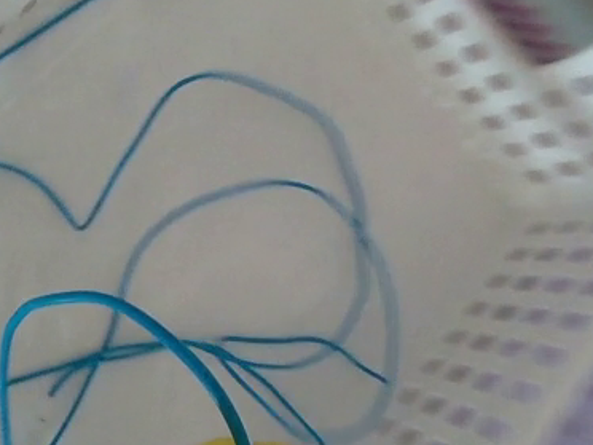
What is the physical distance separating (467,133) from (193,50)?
4.71 inches

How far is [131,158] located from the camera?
22.7 cm

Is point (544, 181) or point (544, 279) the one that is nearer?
point (544, 279)

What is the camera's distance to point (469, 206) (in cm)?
27.5

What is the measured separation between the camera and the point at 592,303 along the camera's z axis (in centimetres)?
21.0

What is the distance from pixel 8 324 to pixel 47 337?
0.014m

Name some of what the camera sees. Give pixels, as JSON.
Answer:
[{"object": "blue cable", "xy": [102, 300]}]

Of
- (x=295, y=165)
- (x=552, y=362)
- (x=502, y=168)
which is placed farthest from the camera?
(x=502, y=168)

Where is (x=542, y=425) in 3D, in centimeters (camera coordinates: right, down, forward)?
(7.2, 5.9, 18.7)

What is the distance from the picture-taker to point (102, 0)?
225 mm

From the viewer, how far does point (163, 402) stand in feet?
0.735

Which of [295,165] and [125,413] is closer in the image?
[125,413]

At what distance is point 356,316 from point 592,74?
0.120 m

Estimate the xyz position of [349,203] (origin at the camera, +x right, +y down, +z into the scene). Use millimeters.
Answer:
(21, -8, 256)

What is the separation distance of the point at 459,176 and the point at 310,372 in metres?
0.105

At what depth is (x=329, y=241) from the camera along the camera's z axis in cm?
25.2

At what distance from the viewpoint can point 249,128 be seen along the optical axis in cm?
24.3

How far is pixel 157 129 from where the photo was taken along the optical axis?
0.231 m
